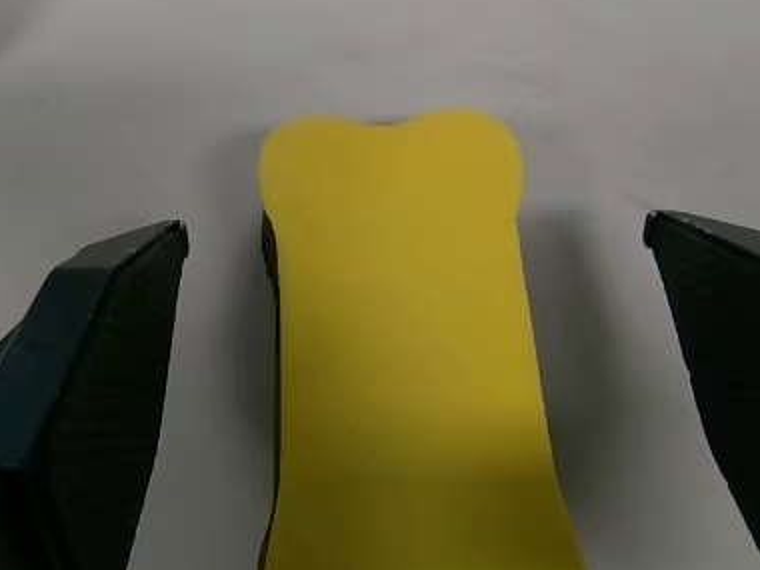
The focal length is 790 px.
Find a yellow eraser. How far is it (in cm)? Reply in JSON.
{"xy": [421, 523], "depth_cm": 8.6}
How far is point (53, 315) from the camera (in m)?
0.07
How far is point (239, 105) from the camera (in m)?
0.12
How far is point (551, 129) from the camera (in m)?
0.12
